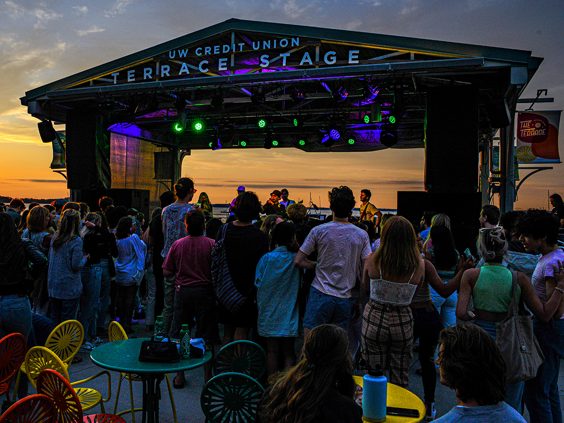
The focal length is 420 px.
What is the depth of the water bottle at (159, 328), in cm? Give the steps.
Endpoints: (160, 315), (158, 341)
Physical size ≈ 17.5 cm
Apparent size = sqrt((160 - 158)^2 + (341 - 315)^2) = 26 px
Depth = focal length * physical size / apparent size = 420 * 17.5 / 26 = 282.7 cm
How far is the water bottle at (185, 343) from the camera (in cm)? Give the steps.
Endpoints: (184, 324), (184, 359)
Physical size ≈ 22.7 cm
Apparent size = 359 - 324 = 35 px
Depth = focal length * physical size / apparent size = 420 * 22.7 / 35 = 272.4 cm
